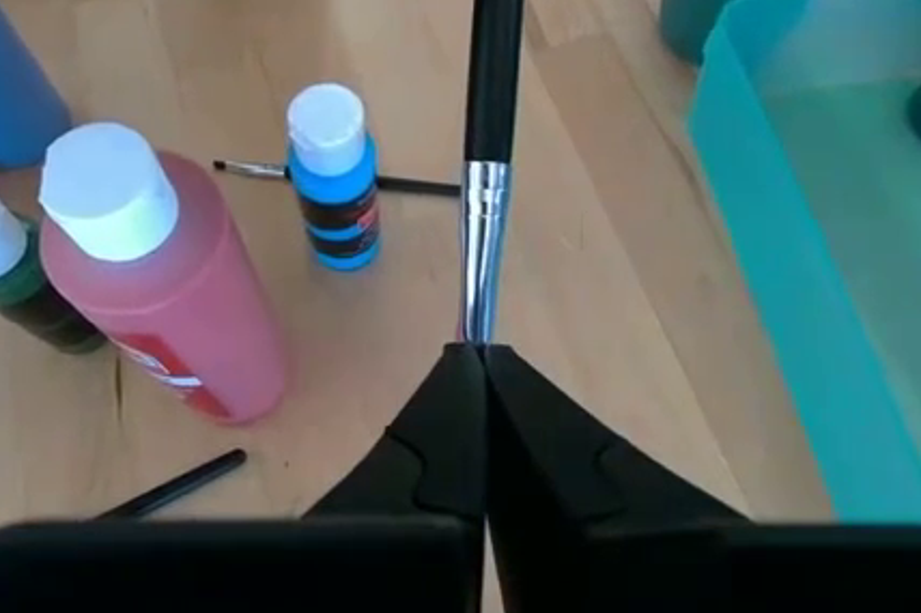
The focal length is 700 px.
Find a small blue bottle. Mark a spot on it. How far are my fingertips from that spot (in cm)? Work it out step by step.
Where the fingertips would meet: pixel (486, 375), depth ≈ 10.9 cm
Small blue bottle: pixel (332, 155), depth ≈ 24.6 cm
Ahead = object depth - fingertip depth = 24.6 - 10.9 = 13.7 cm
Right of the fingertips ≈ -4.1 cm
Down from the fingertips ≈ -5.4 cm
Straight-line distance = √(ahead² + right² + down²) = √(13.7² + (-4.1)² + (-5.4)²) = 15.3 cm
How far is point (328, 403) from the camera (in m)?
0.301
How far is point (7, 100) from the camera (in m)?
0.313
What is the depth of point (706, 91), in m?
0.331
